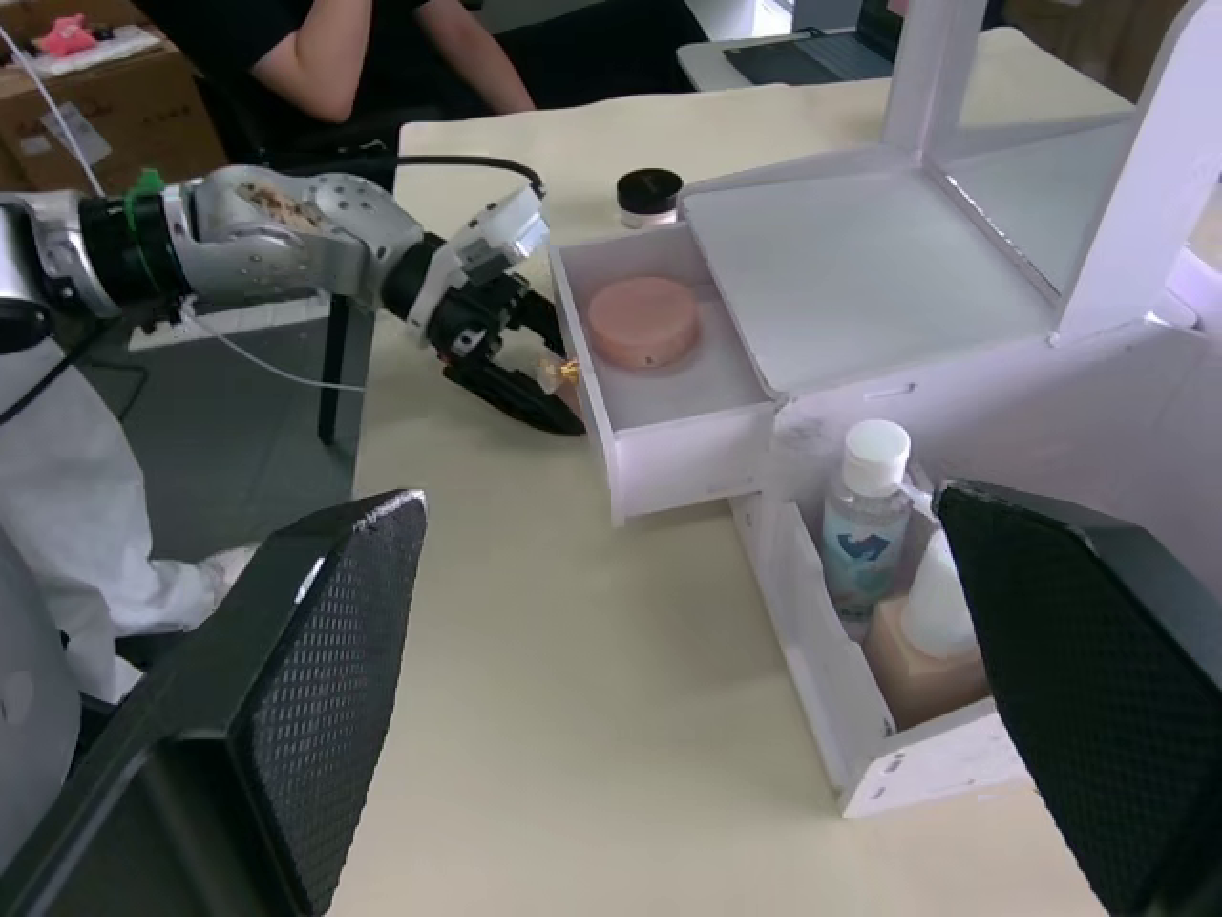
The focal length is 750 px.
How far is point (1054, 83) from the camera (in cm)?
73.2
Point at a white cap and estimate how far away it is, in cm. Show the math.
Location: (875, 444)
Edge pixels: (876, 421), (876, 495)
Size in the image = 495 - 421 = 74 px
True size ≈ 2.7 cm
Distance from the camera = focal length × true size / size in the image = 750 × 2.7 / 74 = 27.4 cm
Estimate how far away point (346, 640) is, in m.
0.074
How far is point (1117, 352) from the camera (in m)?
0.294
